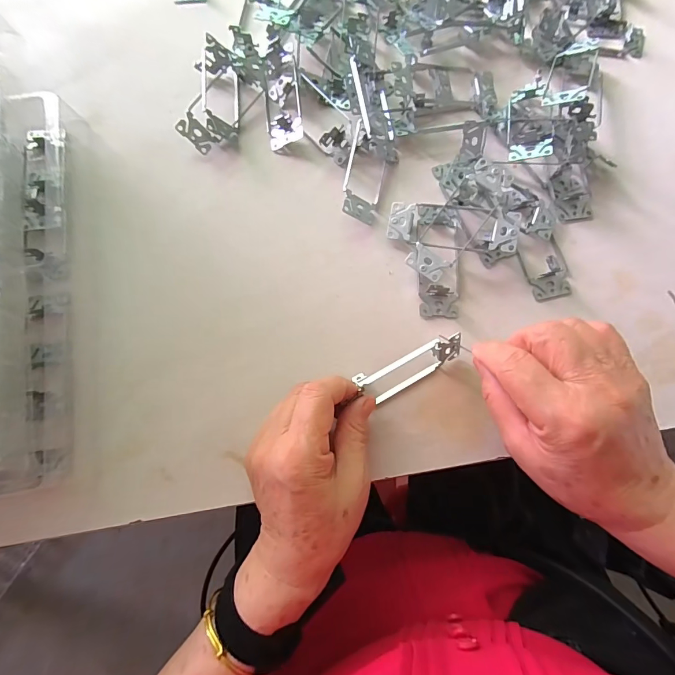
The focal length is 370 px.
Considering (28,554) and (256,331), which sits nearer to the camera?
(256,331)

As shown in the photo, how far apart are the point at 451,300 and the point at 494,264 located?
0.173 ft

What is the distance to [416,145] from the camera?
35.4 cm

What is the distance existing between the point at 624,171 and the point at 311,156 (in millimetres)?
295

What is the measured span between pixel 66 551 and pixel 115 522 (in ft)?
3.00

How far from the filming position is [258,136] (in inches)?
13.91

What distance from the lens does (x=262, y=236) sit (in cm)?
33.5

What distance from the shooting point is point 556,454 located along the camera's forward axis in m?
0.22

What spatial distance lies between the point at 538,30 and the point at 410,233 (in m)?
0.26

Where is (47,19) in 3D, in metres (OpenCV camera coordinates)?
(-0.292, -0.320, 0.374)

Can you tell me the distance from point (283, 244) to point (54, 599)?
113.4 centimetres

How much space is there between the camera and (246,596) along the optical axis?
0.801 feet

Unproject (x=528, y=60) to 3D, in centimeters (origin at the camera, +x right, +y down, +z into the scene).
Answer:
(19.1, -27.8, 37.2)

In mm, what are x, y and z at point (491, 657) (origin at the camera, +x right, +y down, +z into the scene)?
(85, 177, 205)

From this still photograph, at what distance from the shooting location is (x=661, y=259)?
331 mm

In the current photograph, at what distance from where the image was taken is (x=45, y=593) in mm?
916

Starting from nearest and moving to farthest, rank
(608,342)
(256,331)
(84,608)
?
(608,342) → (256,331) → (84,608)

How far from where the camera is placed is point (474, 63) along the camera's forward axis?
379 mm

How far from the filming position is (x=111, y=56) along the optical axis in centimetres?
37.1

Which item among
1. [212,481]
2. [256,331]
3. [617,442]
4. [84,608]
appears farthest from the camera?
[84,608]

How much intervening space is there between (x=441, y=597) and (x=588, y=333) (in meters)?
0.24

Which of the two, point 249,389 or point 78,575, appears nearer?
point 249,389

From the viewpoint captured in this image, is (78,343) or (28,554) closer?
(78,343)
